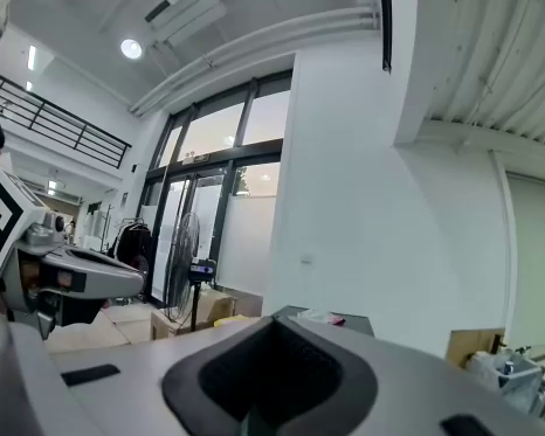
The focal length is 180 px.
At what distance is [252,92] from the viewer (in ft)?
9.69

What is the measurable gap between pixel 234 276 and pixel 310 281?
107.7cm

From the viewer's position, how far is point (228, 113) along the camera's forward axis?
3.12 meters

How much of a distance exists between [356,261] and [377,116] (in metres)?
1.52

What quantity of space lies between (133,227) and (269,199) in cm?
248.6

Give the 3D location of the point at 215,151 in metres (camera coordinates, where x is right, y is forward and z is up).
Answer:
(-0.926, 2.776, 1.104)

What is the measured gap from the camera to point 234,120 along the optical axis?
2.97 metres

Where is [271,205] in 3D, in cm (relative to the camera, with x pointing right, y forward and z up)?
(-0.7, 218.1, 16.0)

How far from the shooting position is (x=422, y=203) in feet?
4.09

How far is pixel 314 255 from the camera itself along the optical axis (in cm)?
152.3

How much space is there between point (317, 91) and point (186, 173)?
8.234 ft

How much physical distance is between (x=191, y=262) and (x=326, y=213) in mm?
1195

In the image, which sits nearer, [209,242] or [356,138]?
[356,138]

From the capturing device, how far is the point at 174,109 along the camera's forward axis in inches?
156.41

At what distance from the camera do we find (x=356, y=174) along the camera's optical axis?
1549 millimetres

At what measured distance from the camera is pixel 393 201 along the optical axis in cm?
135.7

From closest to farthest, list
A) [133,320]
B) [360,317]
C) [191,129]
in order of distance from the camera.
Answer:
1. [360,317]
2. [133,320]
3. [191,129]

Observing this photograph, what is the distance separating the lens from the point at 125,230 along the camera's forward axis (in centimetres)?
261.2

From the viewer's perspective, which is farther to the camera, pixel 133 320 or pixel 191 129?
pixel 191 129

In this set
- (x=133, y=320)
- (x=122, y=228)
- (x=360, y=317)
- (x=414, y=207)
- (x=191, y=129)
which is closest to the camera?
(x=360, y=317)

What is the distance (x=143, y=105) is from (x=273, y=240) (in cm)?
539.1

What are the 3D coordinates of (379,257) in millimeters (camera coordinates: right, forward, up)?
(877, 1296, -315)

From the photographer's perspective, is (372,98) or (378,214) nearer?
(378,214)
